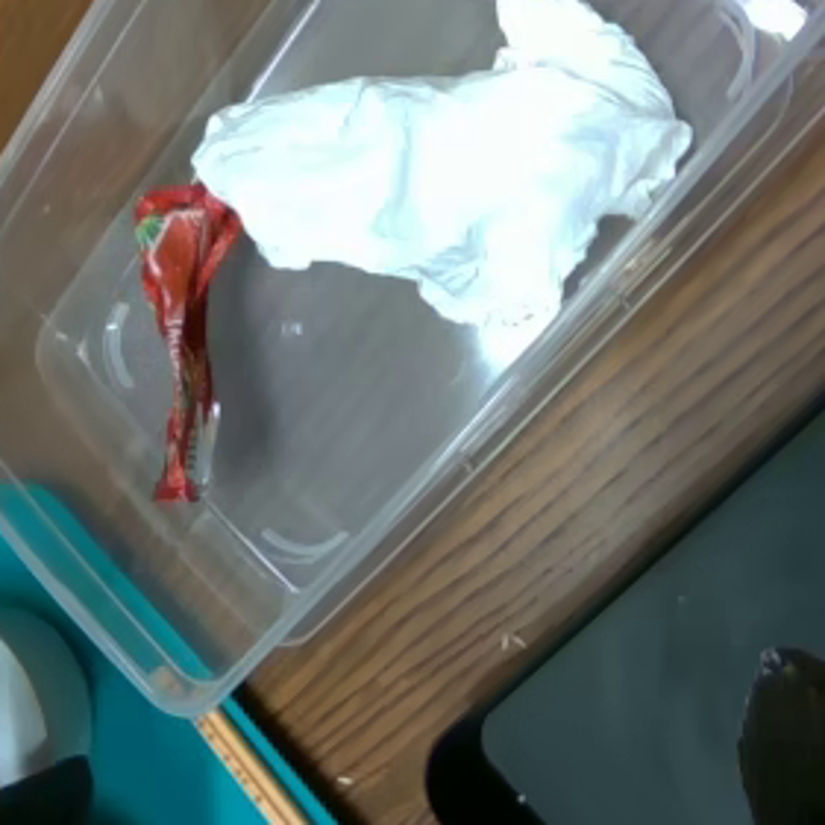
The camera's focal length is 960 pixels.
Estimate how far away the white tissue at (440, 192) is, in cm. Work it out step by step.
True span ≈ 15.4 cm
Edge pixels: (282, 266), (660, 90)
Span in the image = √((660 − 282)² + (266 − 90)²) = 417 px
Depth = focal length × true span ÷ span in the image = 960 × 15.4 ÷ 417 = 35.5 cm
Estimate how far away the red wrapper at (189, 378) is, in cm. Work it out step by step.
True span ≈ 13.1 cm
Edge pixels: (189, 186), (189, 500)
Span in the image = 500 − 186 = 314 px
Depth = focal length × true span ÷ span in the image = 960 × 13.1 ÷ 314 = 40.1 cm
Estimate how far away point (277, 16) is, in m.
0.395
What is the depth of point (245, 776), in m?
0.416
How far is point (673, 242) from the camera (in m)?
0.339
